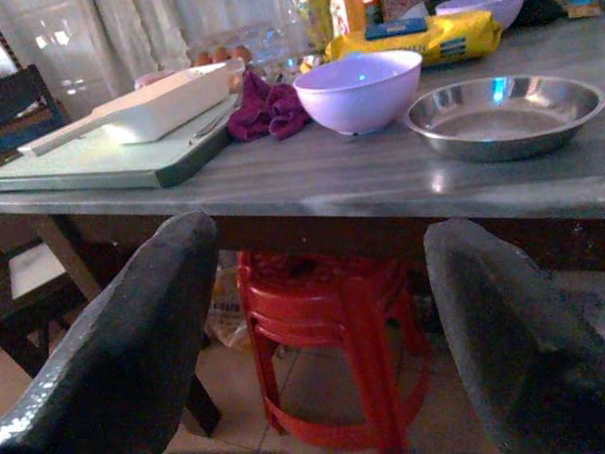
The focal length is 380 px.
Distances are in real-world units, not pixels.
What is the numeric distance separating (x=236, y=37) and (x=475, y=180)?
78.9 cm

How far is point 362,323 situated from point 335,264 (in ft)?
0.347

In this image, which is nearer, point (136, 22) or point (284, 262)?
point (284, 262)

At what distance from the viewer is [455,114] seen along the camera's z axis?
38.6cm

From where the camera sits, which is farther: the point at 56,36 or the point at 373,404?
the point at 56,36

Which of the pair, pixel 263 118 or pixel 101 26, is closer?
pixel 263 118

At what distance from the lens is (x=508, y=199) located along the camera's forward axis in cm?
27.1

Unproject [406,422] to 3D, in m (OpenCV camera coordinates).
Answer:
(0.220, 0.425, 0.809)

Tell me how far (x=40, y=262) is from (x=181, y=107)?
717 mm

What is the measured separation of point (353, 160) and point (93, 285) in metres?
0.503

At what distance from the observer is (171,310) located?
0.067 metres

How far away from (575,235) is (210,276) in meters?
0.309

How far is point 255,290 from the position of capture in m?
0.665

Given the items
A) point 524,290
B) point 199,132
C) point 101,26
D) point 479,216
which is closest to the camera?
point 524,290

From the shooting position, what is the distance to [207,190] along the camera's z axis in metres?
0.395

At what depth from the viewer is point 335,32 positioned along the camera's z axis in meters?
0.821

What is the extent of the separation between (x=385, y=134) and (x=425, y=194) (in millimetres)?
130

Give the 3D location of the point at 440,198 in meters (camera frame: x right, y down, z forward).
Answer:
(0.105, -0.018, 0.290)

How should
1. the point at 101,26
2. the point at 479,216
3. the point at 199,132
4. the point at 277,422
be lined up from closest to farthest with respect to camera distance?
the point at 479,216
the point at 199,132
the point at 277,422
the point at 101,26

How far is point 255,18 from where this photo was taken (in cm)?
90.4

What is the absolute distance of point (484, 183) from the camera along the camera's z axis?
291mm

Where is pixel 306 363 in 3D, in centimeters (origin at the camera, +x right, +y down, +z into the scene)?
(1.2, 39.2, 105.8)

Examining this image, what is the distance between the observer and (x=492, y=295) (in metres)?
0.070
